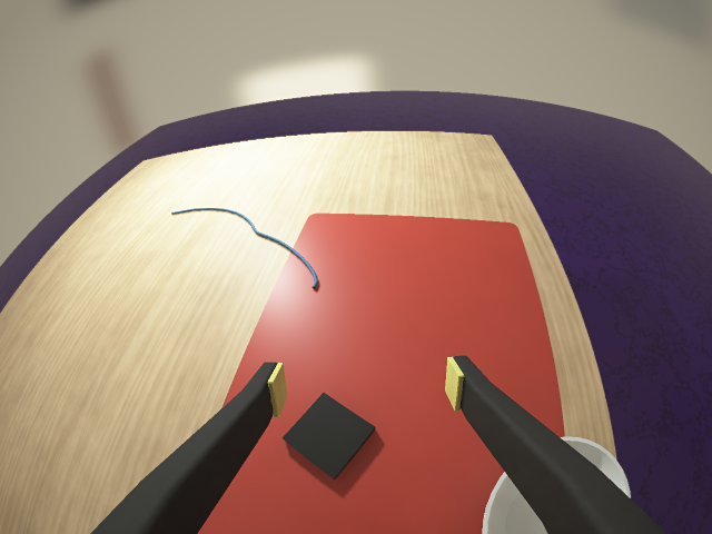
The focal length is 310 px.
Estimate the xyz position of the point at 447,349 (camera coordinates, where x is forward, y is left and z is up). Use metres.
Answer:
(0.263, -0.082, -0.074)

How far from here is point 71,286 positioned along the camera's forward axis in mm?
382

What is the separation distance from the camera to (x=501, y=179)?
47.5 centimetres

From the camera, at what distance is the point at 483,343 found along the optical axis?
263 mm

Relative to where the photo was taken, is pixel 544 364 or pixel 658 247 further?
pixel 658 247

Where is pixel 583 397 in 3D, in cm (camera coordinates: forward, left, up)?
(20.5, -20.1, -11.6)

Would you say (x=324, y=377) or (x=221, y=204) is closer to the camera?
(x=324, y=377)

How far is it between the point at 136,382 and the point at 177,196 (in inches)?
16.55

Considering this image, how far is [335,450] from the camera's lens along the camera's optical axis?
0.201 metres

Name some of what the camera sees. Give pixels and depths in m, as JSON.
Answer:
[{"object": "tile", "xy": [329, 435], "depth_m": 0.209}]

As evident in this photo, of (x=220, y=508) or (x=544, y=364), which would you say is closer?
(x=220, y=508)

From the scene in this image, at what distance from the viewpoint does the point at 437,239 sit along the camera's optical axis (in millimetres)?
374

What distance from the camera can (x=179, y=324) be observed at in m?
0.311

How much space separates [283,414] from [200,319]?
153mm

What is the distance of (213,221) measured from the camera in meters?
0.458

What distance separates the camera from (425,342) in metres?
0.272

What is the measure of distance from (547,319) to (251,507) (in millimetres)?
316

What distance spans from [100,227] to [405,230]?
0.641 metres
